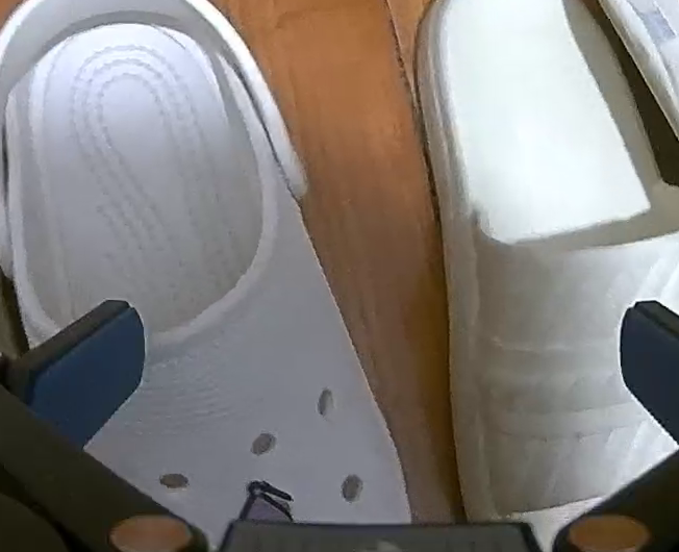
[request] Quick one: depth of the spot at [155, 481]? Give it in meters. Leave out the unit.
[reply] 0.187
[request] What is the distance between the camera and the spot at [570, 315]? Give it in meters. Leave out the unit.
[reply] 0.229
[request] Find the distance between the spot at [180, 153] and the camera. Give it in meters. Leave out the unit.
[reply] 0.240
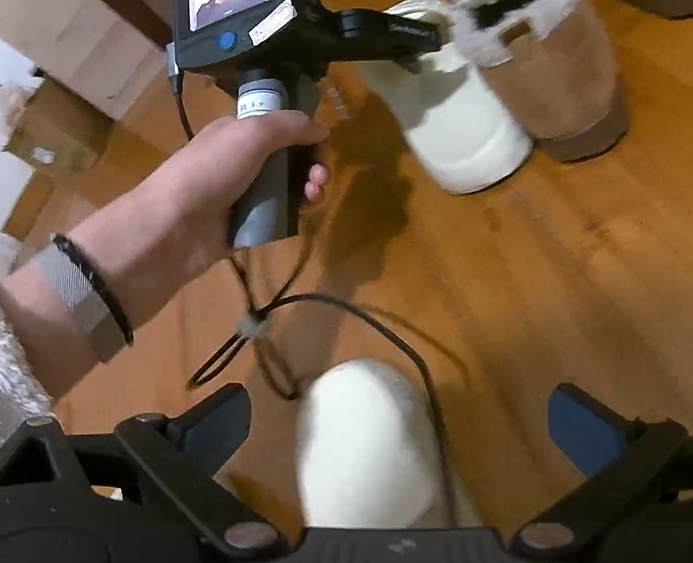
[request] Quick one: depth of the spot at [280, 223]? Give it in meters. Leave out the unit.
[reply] 0.258
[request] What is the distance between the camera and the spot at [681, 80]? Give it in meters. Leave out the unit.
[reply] 0.249
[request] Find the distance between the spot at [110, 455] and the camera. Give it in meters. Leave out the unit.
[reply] 0.081
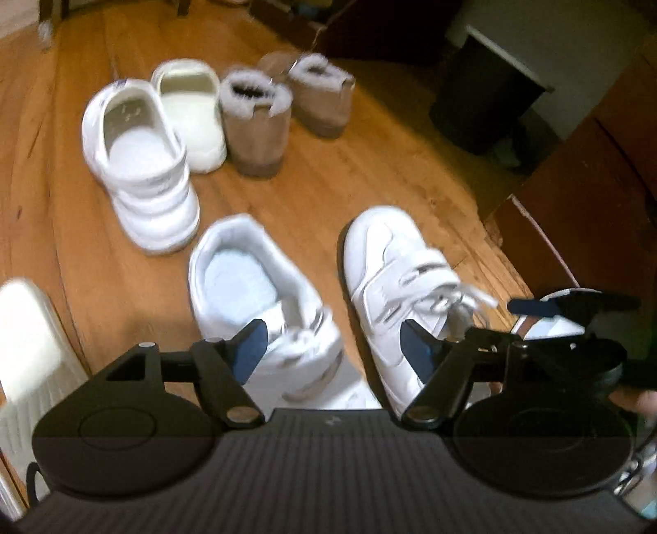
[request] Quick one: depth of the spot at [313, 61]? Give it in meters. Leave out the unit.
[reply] 0.415
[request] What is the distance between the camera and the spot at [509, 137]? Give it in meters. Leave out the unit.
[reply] 0.596
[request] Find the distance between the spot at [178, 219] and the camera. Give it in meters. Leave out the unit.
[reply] 0.252
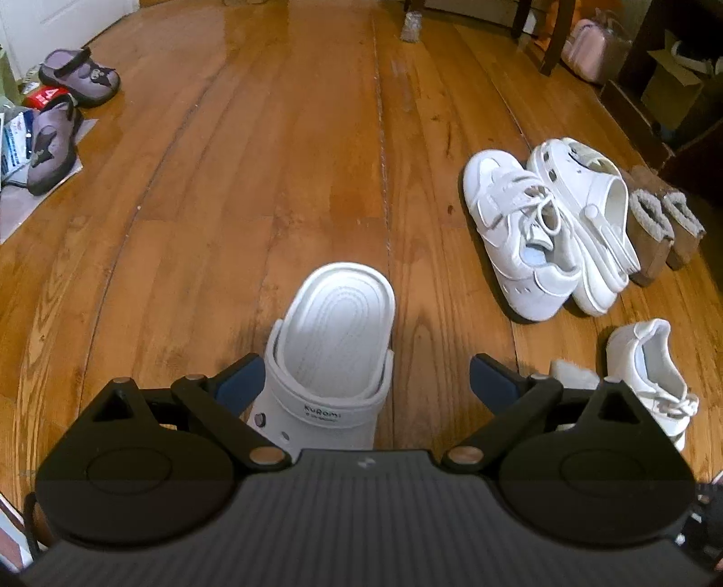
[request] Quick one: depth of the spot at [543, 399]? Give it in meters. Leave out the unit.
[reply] 0.076
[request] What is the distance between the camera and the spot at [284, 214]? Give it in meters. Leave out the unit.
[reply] 0.385
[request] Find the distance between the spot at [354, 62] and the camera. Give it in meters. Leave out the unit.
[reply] 0.602
